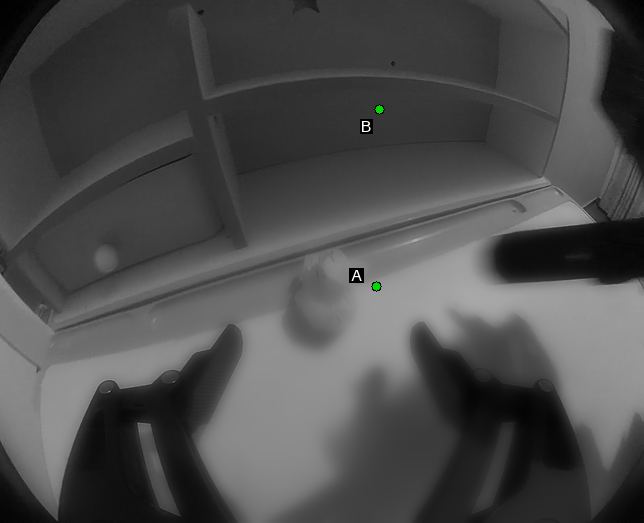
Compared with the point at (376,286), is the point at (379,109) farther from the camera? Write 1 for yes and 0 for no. 1
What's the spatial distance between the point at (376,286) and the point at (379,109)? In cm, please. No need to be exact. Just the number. 28
